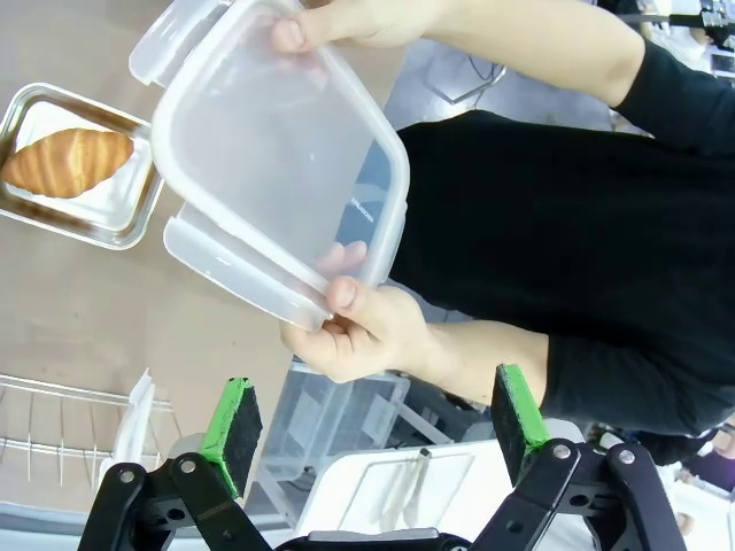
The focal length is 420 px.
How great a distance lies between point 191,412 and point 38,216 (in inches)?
12.50

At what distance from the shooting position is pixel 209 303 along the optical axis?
49.1 centimetres

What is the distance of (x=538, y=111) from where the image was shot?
7.034ft

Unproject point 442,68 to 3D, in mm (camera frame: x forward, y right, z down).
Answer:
(1649, 332, -950)

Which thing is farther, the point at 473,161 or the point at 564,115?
the point at 564,115

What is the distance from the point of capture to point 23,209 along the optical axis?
12.58 inches

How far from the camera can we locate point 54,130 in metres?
0.324

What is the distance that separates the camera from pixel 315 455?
5.947 ft

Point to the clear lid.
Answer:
(277,172)

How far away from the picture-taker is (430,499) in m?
0.960

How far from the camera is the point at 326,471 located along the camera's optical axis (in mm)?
705

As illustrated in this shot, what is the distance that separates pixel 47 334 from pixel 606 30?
25.15 inches

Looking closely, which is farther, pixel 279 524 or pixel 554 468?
pixel 279 524

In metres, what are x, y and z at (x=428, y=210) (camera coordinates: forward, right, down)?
(0.616, 0.093, -0.111)

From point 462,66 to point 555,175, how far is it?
153.9cm

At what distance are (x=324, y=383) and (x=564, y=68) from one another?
1607mm

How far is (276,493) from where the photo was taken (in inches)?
37.76

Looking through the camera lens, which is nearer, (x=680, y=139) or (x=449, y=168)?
(x=680, y=139)
